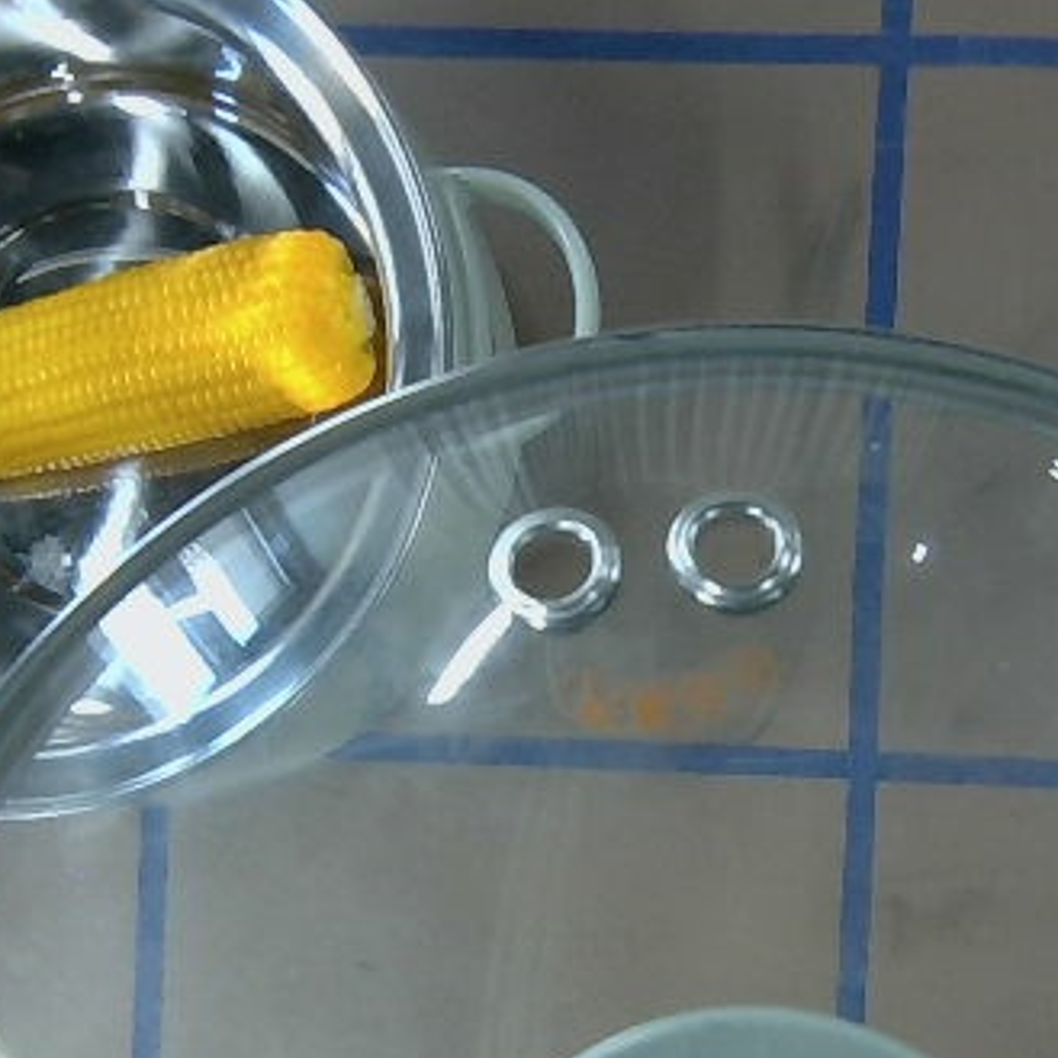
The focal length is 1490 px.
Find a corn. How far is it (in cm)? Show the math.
Position in the image: (242, 336)
Edge pixels: (50, 296), (91, 462)
Size in the image = √((91 − 50)² + (462 − 296)²) = 171 px
Real size ≈ 4.7 cm
Distance from the camera = focal length × real size ÷ size in the image = 1490 × 4.7 ÷ 171 = 41.0 cm
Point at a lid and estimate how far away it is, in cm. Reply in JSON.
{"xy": [905, 689], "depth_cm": 47.8}
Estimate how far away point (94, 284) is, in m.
0.42
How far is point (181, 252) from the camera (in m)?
0.46
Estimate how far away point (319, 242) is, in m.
0.42
